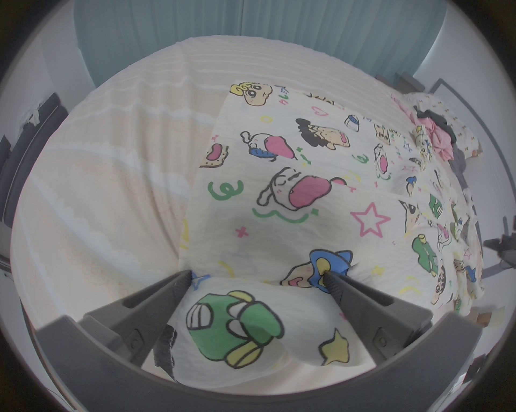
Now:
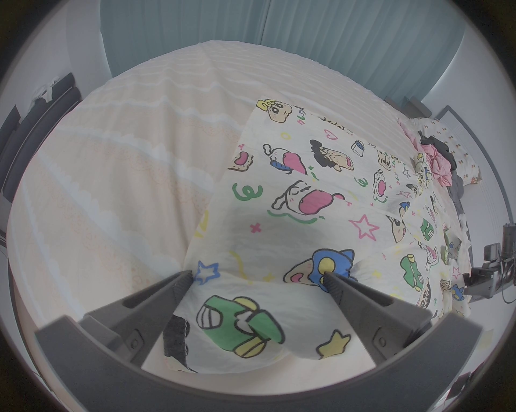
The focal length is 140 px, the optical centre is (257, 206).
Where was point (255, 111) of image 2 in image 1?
[229, 98]
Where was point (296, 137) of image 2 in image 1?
[279, 118]
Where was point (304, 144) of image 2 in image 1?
[289, 125]
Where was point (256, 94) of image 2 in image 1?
[231, 80]
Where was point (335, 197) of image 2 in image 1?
[333, 183]
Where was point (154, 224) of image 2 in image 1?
[132, 240]
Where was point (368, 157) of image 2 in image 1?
[365, 132]
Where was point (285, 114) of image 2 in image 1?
[265, 96]
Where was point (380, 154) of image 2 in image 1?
[377, 128]
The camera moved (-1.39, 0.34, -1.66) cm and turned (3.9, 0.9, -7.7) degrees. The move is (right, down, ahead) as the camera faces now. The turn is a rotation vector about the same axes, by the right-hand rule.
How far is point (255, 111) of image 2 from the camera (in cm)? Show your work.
In image 1: (229, 98)
Lens distortion: too large to triangulate
Estimated depth: about 15.2 cm
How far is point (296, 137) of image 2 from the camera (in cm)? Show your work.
In image 1: (279, 118)
Lens distortion: too large to triangulate
Estimated depth: about 15.1 cm
